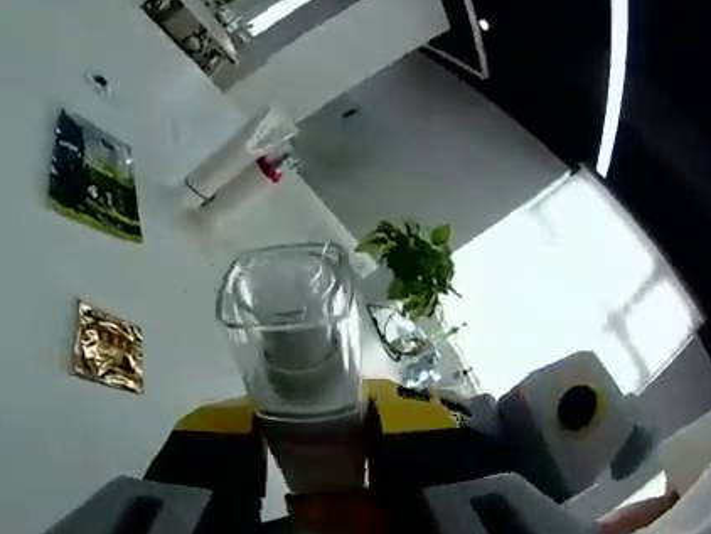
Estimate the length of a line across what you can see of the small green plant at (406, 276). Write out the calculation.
Physical size ≈ 33.8 cm
Edges: (406, 221), (406, 314)
Size in pixels = 314 - 221 = 93 px
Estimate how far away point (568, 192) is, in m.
2.366
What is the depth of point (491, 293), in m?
2.380
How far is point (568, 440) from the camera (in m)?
0.110
